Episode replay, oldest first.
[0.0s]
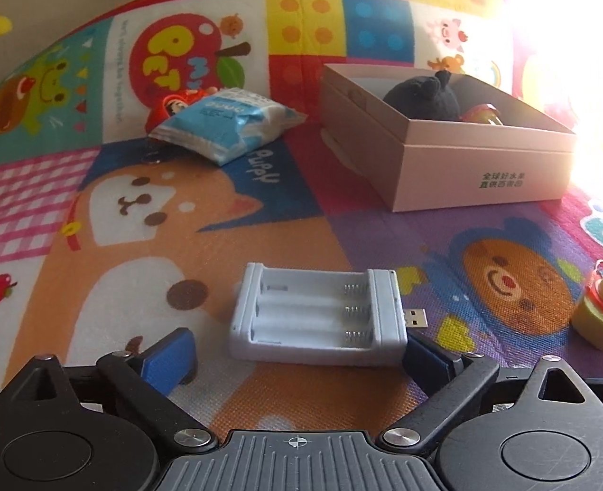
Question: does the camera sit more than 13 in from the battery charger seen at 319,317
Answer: no

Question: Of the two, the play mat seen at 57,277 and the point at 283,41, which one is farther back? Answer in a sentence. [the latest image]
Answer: The point at 283,41 is farther.

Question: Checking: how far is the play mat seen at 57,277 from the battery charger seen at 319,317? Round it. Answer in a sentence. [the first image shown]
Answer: It's about 7 in.

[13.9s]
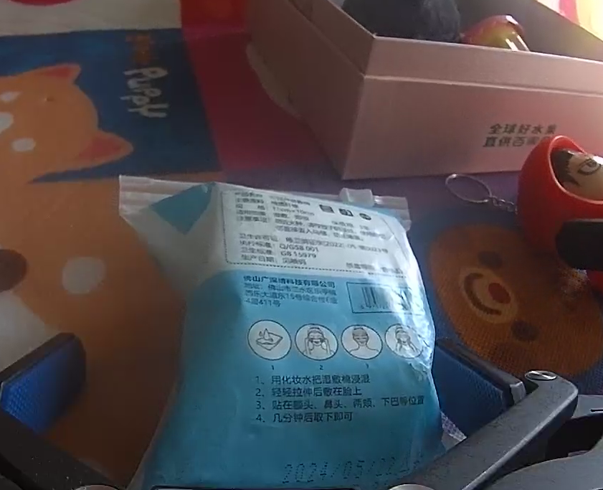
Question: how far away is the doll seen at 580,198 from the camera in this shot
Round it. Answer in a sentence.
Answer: I'd estimate 8 in.

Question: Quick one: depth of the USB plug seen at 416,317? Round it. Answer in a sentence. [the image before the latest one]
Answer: It's roughly 7 in from the lens.

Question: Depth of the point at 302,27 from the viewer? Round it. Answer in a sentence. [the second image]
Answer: The camera is 10 in from the point at 302,27.

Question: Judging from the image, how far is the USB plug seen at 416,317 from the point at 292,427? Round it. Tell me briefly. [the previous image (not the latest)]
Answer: About 3 in, straight-line.

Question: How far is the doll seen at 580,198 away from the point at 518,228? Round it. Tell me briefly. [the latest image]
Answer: Approximately 2 in.

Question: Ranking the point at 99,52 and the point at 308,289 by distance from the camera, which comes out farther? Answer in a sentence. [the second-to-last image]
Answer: The more distant is the point at 99,52.

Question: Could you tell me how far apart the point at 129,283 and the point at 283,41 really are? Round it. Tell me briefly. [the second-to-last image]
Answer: 13 in or so.

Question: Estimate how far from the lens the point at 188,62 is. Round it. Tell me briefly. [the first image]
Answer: Depth: 14 in.

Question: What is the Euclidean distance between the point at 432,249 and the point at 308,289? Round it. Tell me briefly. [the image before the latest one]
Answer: approx 4 in

